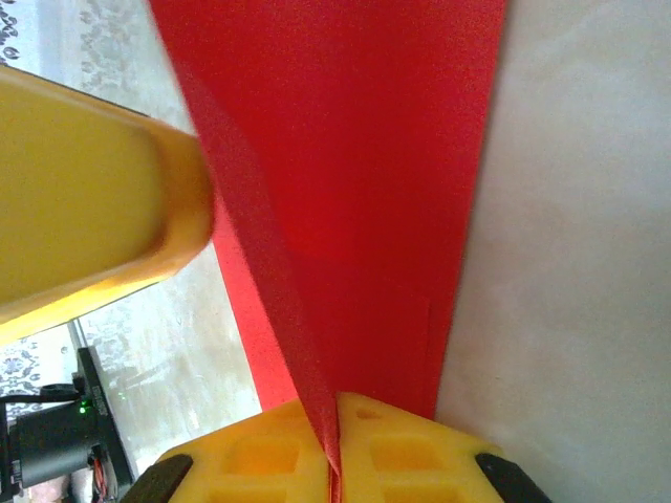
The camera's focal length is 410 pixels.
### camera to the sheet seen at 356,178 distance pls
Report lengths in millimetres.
84 mm.

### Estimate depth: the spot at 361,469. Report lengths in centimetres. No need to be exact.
6 cm.

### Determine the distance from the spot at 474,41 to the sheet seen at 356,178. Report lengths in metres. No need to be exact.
0.03 m.

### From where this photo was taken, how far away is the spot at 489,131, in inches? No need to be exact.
3 in.

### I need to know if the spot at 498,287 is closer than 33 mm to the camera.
Nope.

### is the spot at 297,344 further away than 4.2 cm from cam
Yep.

